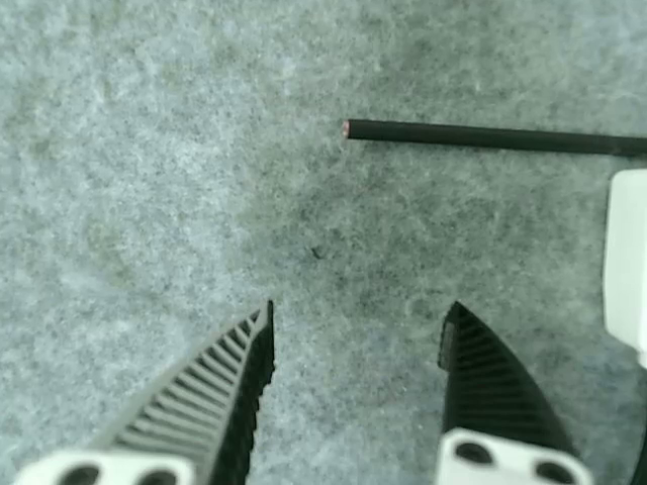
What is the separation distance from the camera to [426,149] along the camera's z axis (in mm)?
131

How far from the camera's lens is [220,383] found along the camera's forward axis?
9.2 centimetres

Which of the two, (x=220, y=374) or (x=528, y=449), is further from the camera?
(x=220, y=374)

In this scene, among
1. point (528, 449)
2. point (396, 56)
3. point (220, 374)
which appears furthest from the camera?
point (396, 56)

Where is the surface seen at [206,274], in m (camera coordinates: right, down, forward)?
(-0.034, 0.009, 0.137)

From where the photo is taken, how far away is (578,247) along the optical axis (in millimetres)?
135

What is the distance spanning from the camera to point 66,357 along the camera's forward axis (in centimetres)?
14.0

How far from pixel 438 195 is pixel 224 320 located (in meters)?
0.074

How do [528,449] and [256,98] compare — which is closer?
[528,449]

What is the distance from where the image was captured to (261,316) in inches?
4.48

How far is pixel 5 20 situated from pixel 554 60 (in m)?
0.154

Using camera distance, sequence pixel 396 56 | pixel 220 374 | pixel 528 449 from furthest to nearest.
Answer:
1. pixel 396 56
2. pixel 220 374
3. pixel 528 449

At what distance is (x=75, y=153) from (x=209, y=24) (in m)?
0.053

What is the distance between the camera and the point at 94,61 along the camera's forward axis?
129 millimetres

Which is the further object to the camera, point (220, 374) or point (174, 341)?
point (174, 341)

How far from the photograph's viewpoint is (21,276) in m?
0.137

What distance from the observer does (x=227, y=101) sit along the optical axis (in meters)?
0.130

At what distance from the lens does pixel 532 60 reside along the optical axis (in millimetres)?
127

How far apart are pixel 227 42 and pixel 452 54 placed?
0.063 m

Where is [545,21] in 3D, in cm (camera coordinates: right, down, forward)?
(6.2, -6.1, 12.6)

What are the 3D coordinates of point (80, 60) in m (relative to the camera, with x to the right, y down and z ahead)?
(-0.068, -0.051, 0.129)

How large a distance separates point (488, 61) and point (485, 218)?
4.4cm

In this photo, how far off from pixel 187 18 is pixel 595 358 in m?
0.155
